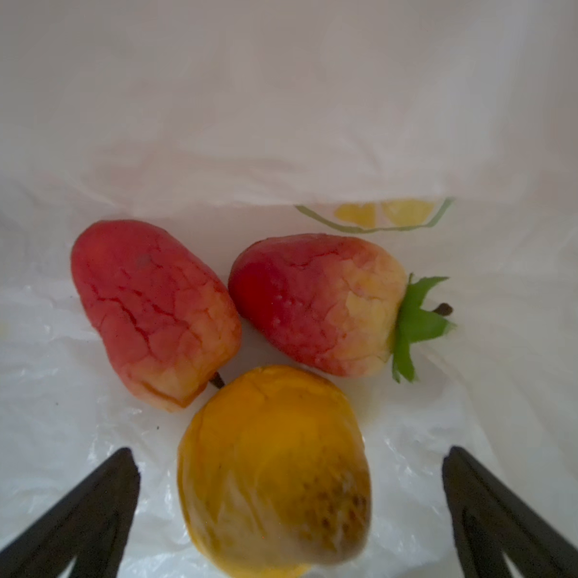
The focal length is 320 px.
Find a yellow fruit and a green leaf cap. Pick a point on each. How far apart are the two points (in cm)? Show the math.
Yellow fruit: pixel (273, 491), depth ~ 8.3 cm
Green leaf cap: pixel (417, 325), depth ~ 12.4 cm
Gap in the image plane ~ 6.3 cm
Depth gap = 12.4 - 8.3 = 4.1 cm
Total distance = sqrt(gap in the image plane**2 + depth gap**2) = sqrt(6.3**2 + 4.1**2) = 7.5 cm
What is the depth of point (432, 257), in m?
0.169
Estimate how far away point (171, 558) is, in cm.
13.6
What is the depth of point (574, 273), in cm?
17.5
